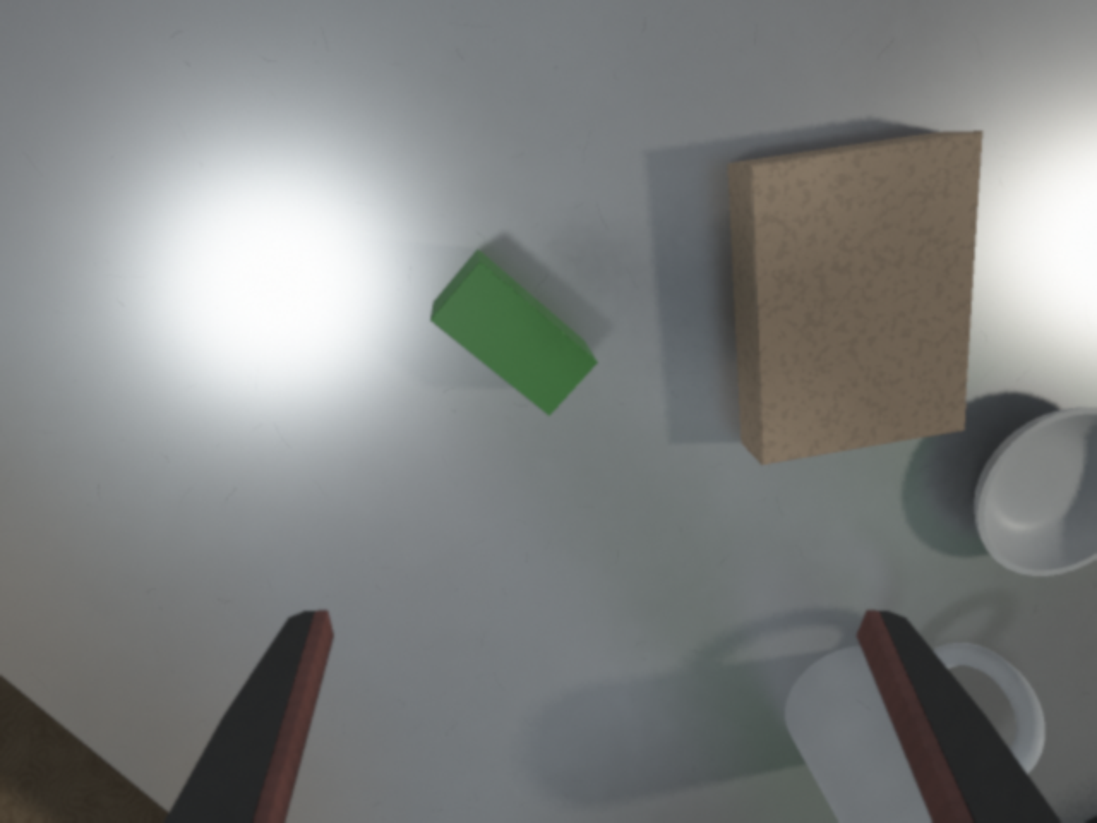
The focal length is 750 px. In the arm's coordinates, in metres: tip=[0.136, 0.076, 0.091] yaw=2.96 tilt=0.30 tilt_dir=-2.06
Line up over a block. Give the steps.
Block: at (513, 333)
Spot straight below the gripper: (521, 355)
Gap right in the picture ≈ -0.003 m
Gap up in the picture ≈ 0.009 m
Picture right, in the arm's axes = (cos(yaw), sin(yaw)) = (cos(2.96), sin(2.96)) = (-0.984, 0.181)
Picture up, in the arm's axes = (-sin(yaw), cos(yaw)) = (-0.181, -0.984)
Move = gap right × picture right + gap up × picture up = -0.003 × (-0.984, 0.181) + 0.009 × (-0.181, -0.984) = (0.001, -0.009) m
Target = tip + move = (0.136, 0.076) + (0.001, -0.009) = (0.137, 0.067) m
Length of the move = √(0.001² + (-0.009)²) = 0.009 m
Lined up to begin with (within 0.02 m)? 0.009 < 0.02, so yes
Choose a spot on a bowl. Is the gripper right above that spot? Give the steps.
Bowl: at (1043, 496)
Spot straight below the gripper: (521, 355)
Gap right in the picture ≈ 0.249 m
Gap up in the picture ≈ -0.080 m
Picture right, in the arm's axes = (cos(yaw), sin(yaw)) = (cos(2.96), sin(2.96)) = (-0.984, 0.181)
Picture up, in the arm's axes = (-sin(yaw), cos(yaw)) = (-0.181, -0.984)
Move = gap right × picture right + gap up × picture up = 0.249 × (-0.984, 0.181) + (-0.080) × (-0.181, -0.984) = (-0.231, 0.124) m
Target = tip + move = (0.136, 0.076) + (-0.231, 0.124) = (-0.095, 0.200) m
Length of the move = √((-0.231)² + 0.124²) = 0.262 m
Lined up (within 0.02 m)? 0.262 ≥ 0.02, so no
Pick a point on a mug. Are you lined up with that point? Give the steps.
Mug: at (866, 741)
Spot straight below the gripper: (521, 355)
Gap right in the picture ≈ 0.149 m
Gap up in the picture ≈ -0.172 m
Picture right, in the arm's axes = (cos(yaw), sin(yaw)) = (cos(2.96), sin(2.96)) = (-0.984, 0.181)
Picture up, in the arm's axes = (-sin(yaw), cos(yaw)) = (-0.181, -0.984)
Move = gap right × picture right + gap up × picture up = 0.149 × (-0.984, 0.181) + (-0.172) × (-0.181, -0.984) = (-0.115, 0.196) m
Target = tip + move = (0.136, 0.076) + (-0.115, 0.196) = (0.021, 0.272) m
Length of the move = √((-0.115)² + 0.196²) = 0.227 m
Lined up (within 0.02 m)? 0.227 ≥ 0.02, so no
